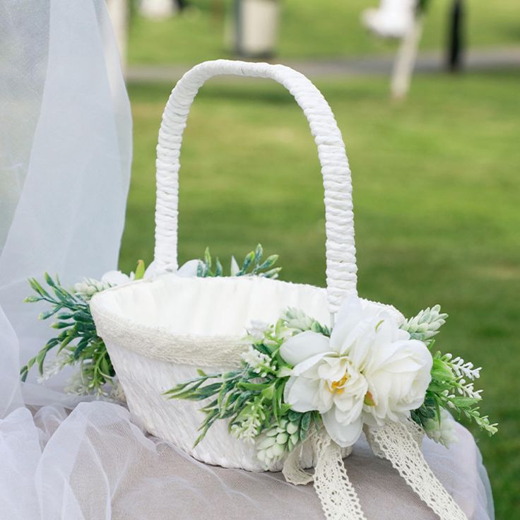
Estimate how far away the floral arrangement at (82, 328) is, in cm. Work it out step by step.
Endpoints: (26, 298), (278, 259)
True size ≈ 18.1 cm
Size in the image = √((278 − 26)² + (298 − 259)²) = 255 px
Focal length ≈ 1990 px
Depth = focal length × true size ÷ size in the image = 1990 × 18.1 ÷ 255 = 141.3 cm
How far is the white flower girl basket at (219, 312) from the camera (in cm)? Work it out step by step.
Endpoints: (310, 80), (170, 444)
True size ≈ 26.3 cm
Size in the image = √((310 − 170)² + (444 − 80)²) = 390 px
Depth = focal length × true size ÷ size in the image = 1990 × 26.3 ÷ 390 = 134.2 cm
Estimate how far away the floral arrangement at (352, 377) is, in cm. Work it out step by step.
Endpoints: (166, 396), (454, 356)
True size ≈ 18.5 cm
Size in the image = √((454 − 166)² + (396 − 356)²) = 291 px
Depth = focal length × true size ÷ size in the image = 1990 × 18.5 ÷ 291 = 126.5 cm
